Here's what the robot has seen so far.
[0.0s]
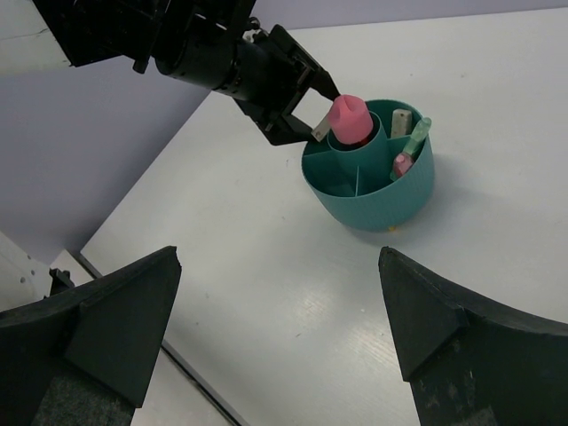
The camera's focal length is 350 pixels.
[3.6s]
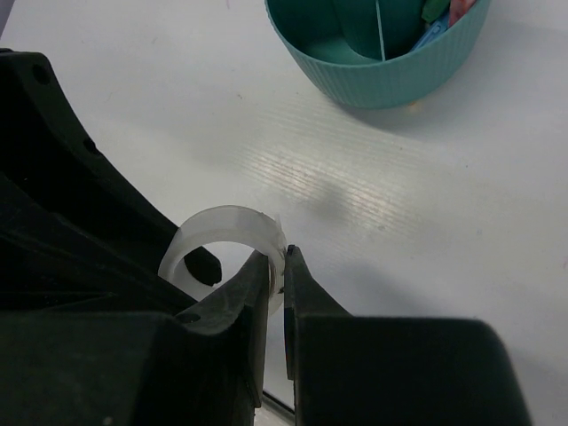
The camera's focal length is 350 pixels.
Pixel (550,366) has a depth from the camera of 235 mm.
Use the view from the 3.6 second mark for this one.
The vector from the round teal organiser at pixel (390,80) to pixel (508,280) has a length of 165 mm.
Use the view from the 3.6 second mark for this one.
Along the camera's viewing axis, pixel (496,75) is 269 mm out.
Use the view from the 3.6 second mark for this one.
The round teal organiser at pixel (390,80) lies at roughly 223 mm from the camera.
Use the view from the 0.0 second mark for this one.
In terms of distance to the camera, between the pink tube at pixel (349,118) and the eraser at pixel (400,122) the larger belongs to the eraser.
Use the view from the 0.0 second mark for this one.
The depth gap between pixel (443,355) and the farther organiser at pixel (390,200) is 279 mm.
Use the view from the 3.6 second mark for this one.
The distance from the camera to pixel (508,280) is 250 mm.
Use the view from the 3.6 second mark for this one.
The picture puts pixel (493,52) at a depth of 271 mm.
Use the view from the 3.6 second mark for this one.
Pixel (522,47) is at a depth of 265 mm.
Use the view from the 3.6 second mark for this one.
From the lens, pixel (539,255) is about 245 mm away.
